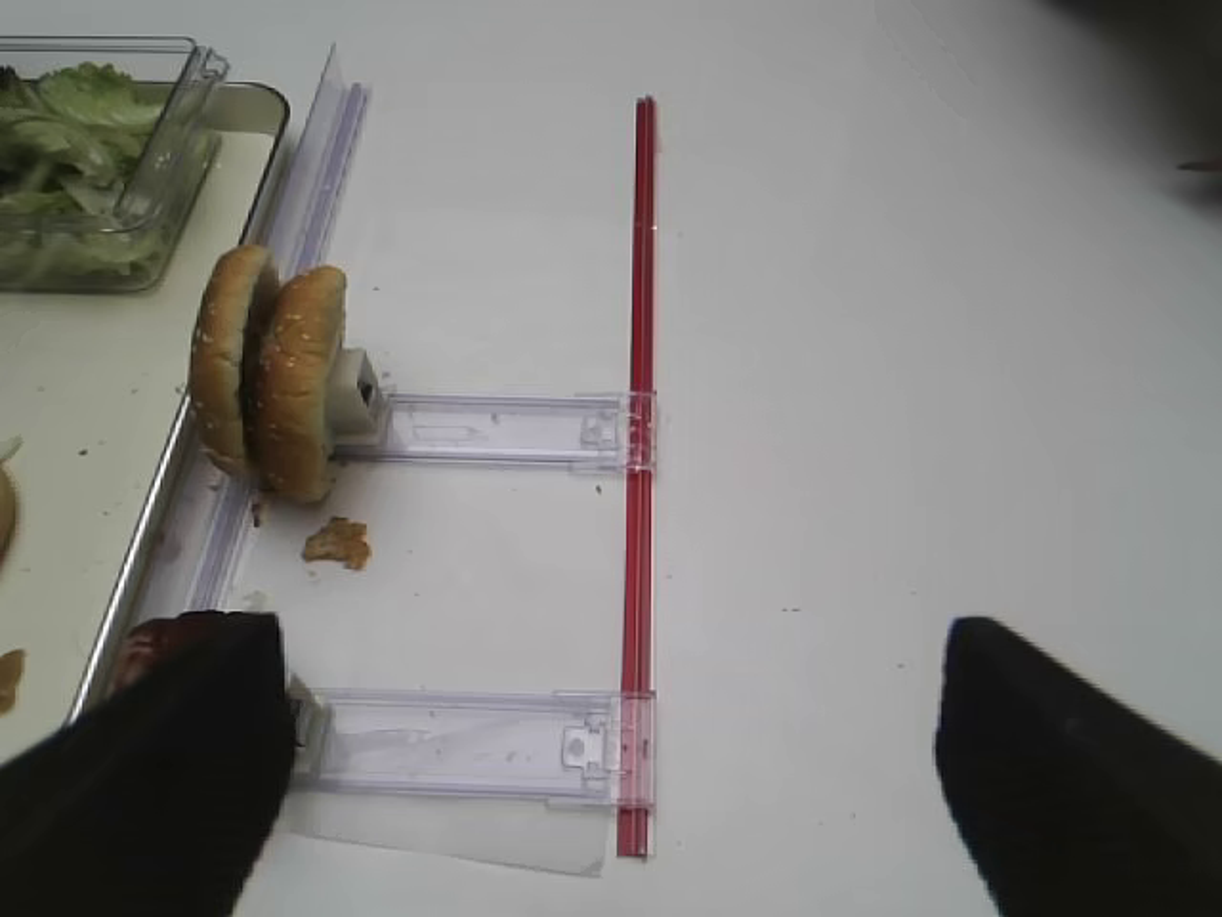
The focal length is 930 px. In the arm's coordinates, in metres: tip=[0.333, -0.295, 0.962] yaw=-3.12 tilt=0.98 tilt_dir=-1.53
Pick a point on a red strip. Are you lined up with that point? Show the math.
Red strip: pixel (638, 572)
Where the gripper would land if lowered straight down: (626, 912)
Error right in the image ~ 0.004 m
Error up in the image ~ 0.112 m
Image right, in the arm's axes = (cos(yaw), sin(yaw)) = (cos(-3.12), sin(-3.12)) = (-1.000, -0.022)
Image up, in the arm's axes = (-sin(yaw), cos(yaw)) = (0.022, -1.000)
Move = error right * image right + error up * image up = 0.004 * (-1.000, -0.022) + 0.112 * (0.022, -1.000) = (-0.002, -0.112) m
New position = tip + move = (0.333, -0.295) + (-0.002, -0.112) = (0.331, -0.407) m
Distance to move = sqrt((-0.002)**2 + (-0.112)**2) = 0.112 m
Lined up (within 0.02 m)? 0.112 >= 0.02, so no
